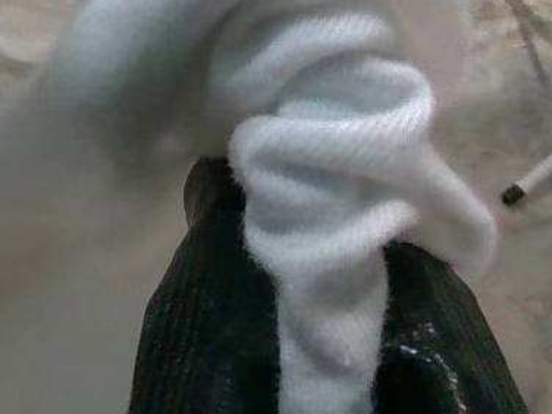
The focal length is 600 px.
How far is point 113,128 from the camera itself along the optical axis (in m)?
0.087

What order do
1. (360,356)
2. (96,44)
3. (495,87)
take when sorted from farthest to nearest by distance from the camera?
(495,87) → (96,44) → (360,356)

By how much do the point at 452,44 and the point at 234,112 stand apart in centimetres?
2.7

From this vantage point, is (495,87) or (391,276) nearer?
(391,276)

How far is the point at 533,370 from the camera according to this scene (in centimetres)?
94.7

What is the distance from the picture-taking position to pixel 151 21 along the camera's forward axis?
72mm

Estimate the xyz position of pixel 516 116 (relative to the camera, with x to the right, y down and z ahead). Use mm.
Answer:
(397, -151, 999)

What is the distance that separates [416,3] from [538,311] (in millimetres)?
993

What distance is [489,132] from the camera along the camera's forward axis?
977 mm

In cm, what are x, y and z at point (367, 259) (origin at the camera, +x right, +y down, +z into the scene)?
(0.9, 0.5, 5.9)

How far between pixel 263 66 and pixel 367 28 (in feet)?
0.039

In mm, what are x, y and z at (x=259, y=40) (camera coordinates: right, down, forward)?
(-2, -19, 66)

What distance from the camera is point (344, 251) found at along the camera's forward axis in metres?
0.058

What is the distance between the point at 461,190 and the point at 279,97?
0.023m

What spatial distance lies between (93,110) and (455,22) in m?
0.051

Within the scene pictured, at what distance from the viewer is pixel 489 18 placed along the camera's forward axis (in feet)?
3.342

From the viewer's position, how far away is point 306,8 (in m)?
0.061

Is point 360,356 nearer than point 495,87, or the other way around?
point 360,356

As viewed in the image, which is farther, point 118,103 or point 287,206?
point 118,103

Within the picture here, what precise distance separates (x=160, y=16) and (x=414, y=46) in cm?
3.0

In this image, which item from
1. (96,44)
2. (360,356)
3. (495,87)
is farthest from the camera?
(495,87)

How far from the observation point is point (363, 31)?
60 mm

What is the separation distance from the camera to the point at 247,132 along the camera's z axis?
0.063m
